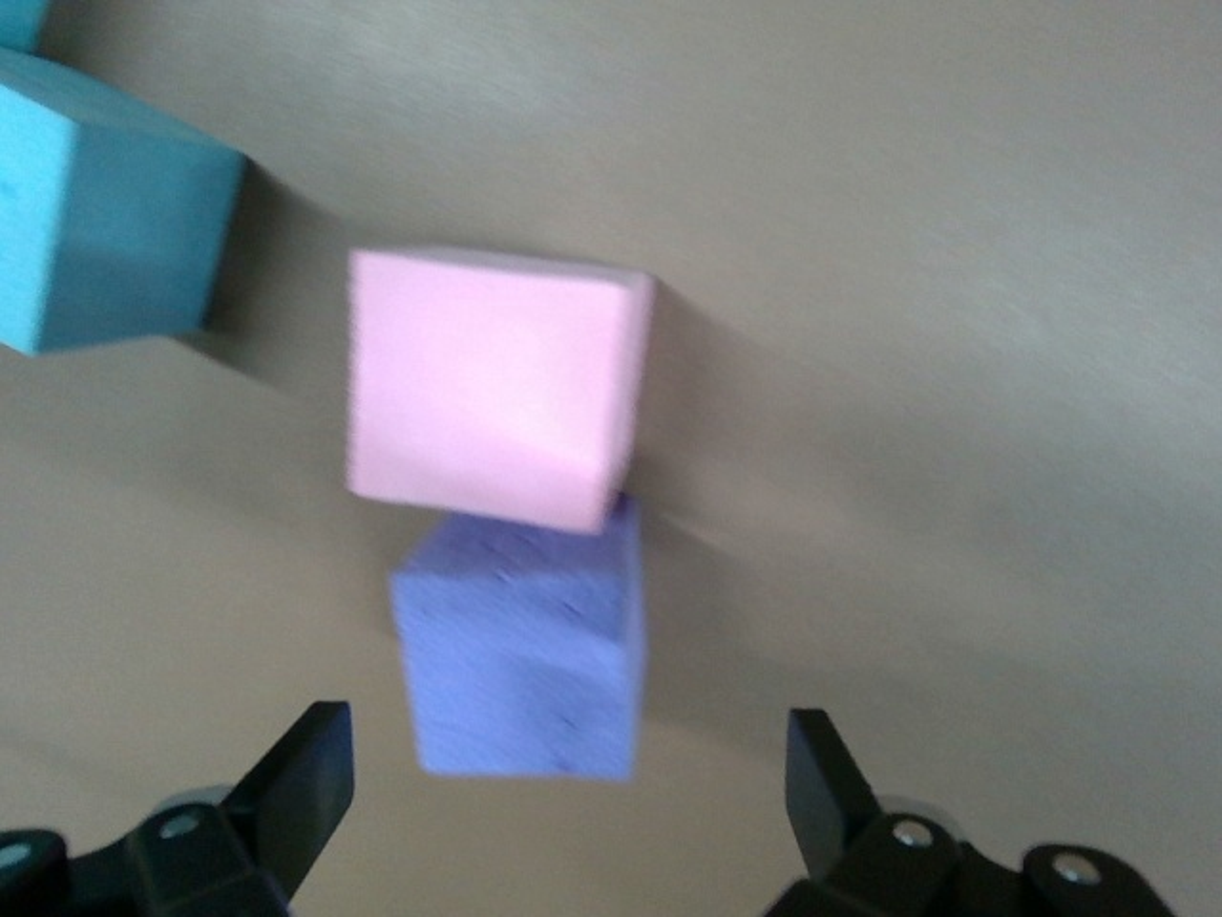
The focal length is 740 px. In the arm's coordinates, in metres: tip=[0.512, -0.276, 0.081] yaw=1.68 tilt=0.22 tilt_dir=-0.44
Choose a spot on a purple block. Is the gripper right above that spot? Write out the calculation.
Purple block: pixel (516, 658)
Where the gripper would land: (588, 681)
Offset right in the picture ≈ -0.018 m
Offset up in the picture ≈ 0.006 m
Picture right, in the arm's axes = (cos(yaw), sin(yaw)) = (cos(1.68), sin(1.68)) = (-0.109, 0.994)
Picture up, in the arm's axes = (-sin(yaw), cos(yaw)) = (-0.994, -0.109)
Move = offset right × picture right + offset up × picture up = -0.018 × (-0.109, 0.994) + 0.006 × (-0.994, -0.109) = (-0.004, -0.019) m
New position = tip + move = (0.512, -0.276) + (-0.004, -0.019) = (0.508, -0.295) m
Length of the move = √((-0.004)² + (-0.019)²) = 0.019 m
Lined up (within 0.02 m)? 0.019 < 0.02, so yes
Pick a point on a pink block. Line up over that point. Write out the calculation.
Pink block: pixel (491, 381)
Where the gripper would land: (588, 681)
Offset right in the picture ≈ -0.020 m
Offset up in the picture ≈ 0.078 m
Picture right, in the arm's axes = (cos(yaw), sin(yaw)) = (cos(1.68), sin(1.68)) = (-0.109, 0.994)
Picture up, in the arm's axes = (-sin(yaw), cos(yaw)) = (-0.994, -0.109)
Move = offset right × picture right + offset up × picture up = -0.020 × (-0.109, 0.994) + 0.078 × (-0.994, -0.109) = (-0.075, -0.028) m
New position = tip + move = (0.512, -0.276) + (-0.075, -0.028) = (0.437, -0.304) m
Length of the move = √((-0.075)² + (-0.028)²) = 0.080 m
Lined up before moving (within 0.02 m)? 0.080 ≥ 0.02, so no
